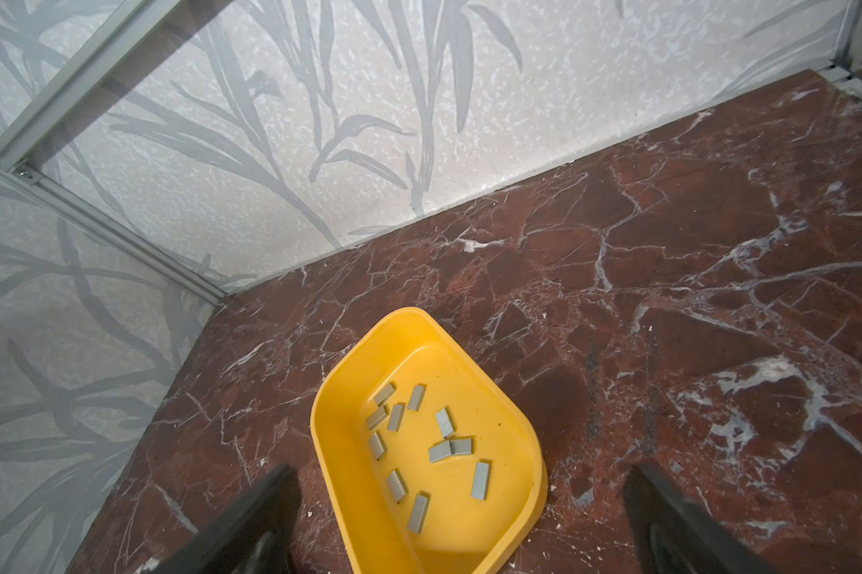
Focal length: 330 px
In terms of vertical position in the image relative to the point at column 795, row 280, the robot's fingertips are further down.
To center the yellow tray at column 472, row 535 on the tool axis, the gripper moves 1.4 cm right and 21.1 cm down.
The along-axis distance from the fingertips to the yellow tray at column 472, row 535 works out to 10.0 cm.
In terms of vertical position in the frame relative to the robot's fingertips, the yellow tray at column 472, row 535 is further down.
